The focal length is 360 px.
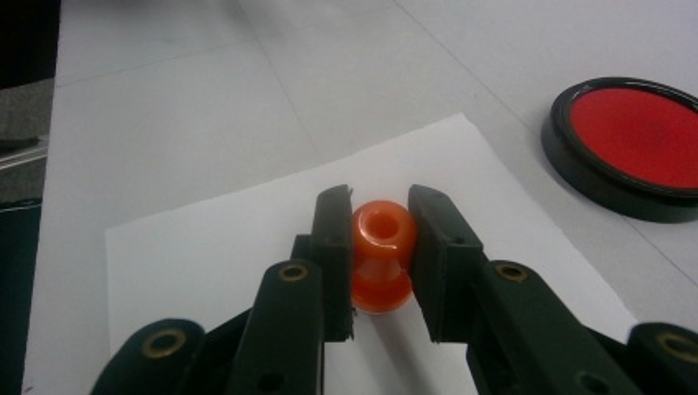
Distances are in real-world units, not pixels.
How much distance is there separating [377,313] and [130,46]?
204 mm

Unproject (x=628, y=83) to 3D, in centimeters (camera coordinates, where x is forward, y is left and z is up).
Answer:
(15.2, -12.1, 5.0)

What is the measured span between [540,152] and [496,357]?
0.113 m

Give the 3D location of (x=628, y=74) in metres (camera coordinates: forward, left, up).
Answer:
(0.179, -0.141, 0.062)

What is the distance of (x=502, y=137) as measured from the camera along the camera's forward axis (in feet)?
0.508

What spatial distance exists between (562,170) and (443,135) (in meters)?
0.048

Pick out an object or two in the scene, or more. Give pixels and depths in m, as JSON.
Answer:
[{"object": "small orange stamp", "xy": [382, 250], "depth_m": 0.090}]

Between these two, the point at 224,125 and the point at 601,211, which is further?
the point at 224,125

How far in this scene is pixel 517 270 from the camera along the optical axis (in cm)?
6.7

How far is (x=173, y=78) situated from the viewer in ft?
0.605

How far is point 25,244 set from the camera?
24.2 centimetres

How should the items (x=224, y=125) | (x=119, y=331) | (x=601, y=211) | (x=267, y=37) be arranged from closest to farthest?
1. (x=119, y=331)
2. (x=601, y=211)
3. (x=224, y=125)
4. (x=267, y=37)

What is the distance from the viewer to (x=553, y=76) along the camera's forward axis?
179 mm

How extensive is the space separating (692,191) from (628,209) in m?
0.018

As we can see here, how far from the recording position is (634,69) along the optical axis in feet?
0.593

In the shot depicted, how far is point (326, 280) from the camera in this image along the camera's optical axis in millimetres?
75

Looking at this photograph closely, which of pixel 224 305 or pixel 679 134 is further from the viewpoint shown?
pixel 679 134

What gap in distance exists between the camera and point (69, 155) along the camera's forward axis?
15.4 cm
